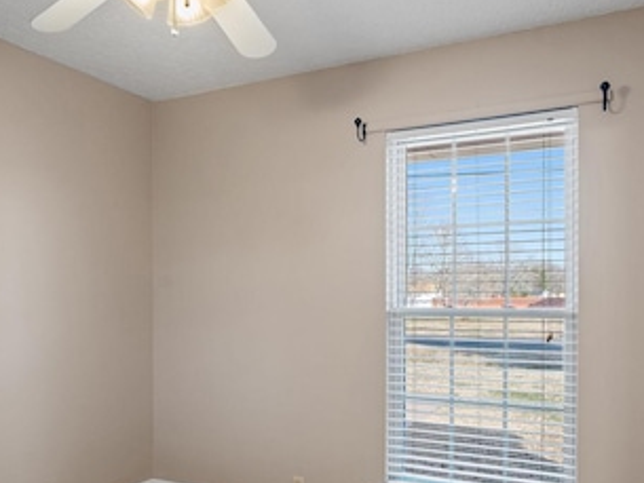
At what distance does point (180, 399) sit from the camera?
3.78m

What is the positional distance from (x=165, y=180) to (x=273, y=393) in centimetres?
159

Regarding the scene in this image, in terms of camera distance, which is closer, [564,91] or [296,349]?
[564,91]

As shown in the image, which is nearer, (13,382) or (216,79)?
(13,382)

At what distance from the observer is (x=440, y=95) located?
321 centimetres

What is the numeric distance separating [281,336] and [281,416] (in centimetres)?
48

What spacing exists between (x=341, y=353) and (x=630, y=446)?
1.48 meters

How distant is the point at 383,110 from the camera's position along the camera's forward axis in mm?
3342

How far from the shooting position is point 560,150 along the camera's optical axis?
9.70 feet

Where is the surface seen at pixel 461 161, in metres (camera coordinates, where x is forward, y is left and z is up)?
(3.16, -0.71, 0.40)

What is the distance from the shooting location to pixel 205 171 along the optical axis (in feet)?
12.6

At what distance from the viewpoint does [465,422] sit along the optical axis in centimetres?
303

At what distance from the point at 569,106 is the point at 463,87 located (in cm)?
52

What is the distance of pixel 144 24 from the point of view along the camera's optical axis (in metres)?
2.94

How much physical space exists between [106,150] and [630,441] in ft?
10.7

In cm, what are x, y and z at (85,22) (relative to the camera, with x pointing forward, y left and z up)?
(288, 113, 103)

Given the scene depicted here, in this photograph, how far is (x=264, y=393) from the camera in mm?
3522

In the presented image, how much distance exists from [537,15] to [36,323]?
2.95 metres

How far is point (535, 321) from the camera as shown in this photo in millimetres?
2933

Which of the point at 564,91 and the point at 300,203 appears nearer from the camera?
the point at 564,91

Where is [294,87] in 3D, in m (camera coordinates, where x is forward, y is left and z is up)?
(3.60, 0.17, 0.89)
